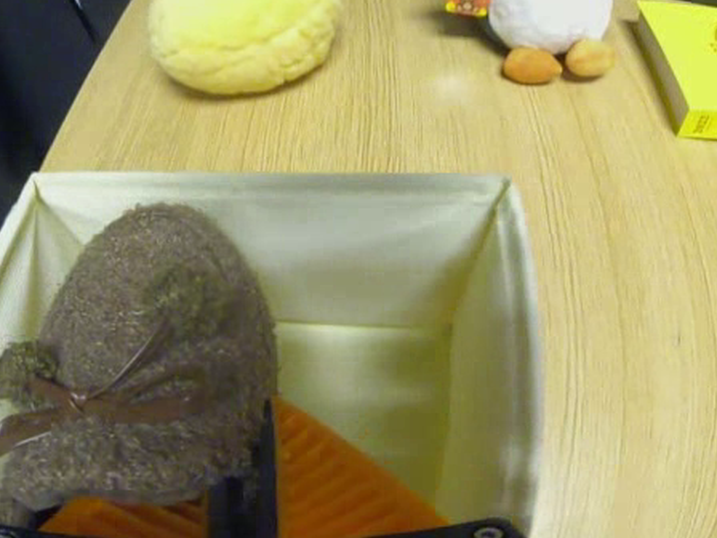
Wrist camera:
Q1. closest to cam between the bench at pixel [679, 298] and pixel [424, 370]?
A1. Pixel [424, 370].

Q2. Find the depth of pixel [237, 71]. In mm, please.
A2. ~369 mm.

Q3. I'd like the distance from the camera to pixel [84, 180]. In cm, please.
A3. ~19.1 cm.

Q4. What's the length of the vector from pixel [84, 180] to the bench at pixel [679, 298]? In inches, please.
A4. ~15.3 in.

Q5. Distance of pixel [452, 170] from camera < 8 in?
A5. No.

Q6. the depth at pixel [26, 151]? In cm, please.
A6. ~76.2 cm.

